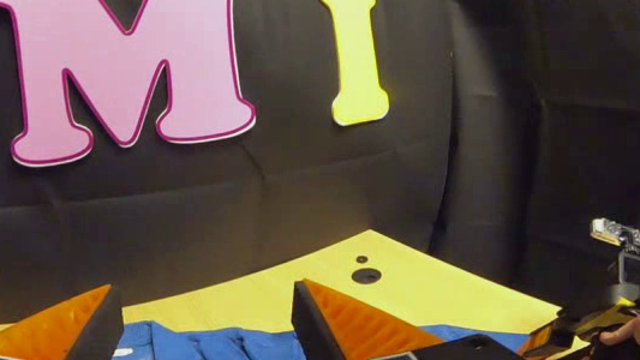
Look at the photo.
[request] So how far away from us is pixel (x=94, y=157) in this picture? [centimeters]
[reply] ~47.3 centimeters
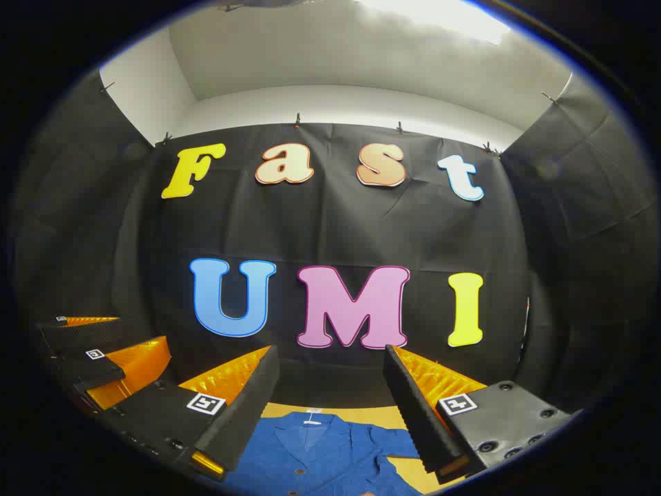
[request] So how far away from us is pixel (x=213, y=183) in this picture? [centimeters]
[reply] ~81.2 centimeters
